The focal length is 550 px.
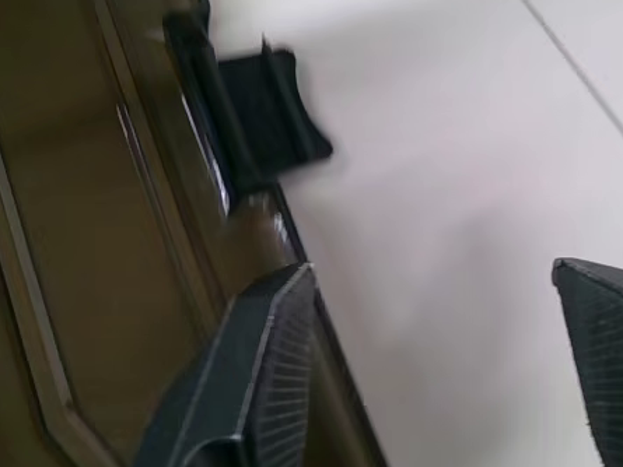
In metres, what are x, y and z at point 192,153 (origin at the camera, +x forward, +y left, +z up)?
(0.137, 0.029, 0.019)

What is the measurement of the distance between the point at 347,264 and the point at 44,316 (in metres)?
0.067

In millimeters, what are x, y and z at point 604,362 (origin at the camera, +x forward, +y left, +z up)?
(77, -43, -19)

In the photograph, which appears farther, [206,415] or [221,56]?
[221,56]

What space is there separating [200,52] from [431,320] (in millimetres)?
91

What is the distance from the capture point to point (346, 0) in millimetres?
169

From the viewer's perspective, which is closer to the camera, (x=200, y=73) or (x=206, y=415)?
(x=206, y=415)

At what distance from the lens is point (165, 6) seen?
0.493 ft

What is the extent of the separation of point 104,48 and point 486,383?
12.5 centimetres

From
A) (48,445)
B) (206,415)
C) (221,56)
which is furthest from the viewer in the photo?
(221,56)

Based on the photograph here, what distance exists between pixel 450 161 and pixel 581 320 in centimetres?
7.8

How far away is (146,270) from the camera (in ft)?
0.408

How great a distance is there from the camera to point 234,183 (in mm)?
136

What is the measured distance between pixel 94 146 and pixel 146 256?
0.030m

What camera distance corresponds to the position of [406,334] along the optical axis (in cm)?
13.2

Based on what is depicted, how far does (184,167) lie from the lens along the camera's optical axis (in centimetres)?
13.5

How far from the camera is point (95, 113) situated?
0.445 feet

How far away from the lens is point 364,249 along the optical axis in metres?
0.139

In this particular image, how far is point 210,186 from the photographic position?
135mm

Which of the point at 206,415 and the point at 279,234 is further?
the point at 279,234

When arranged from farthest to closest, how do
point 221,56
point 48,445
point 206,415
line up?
point 221,56 → point 48,445 → point 206,415

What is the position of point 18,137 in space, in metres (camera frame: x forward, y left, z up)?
(0.130, 0.066, 0.022)

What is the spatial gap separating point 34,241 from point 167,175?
0.032m
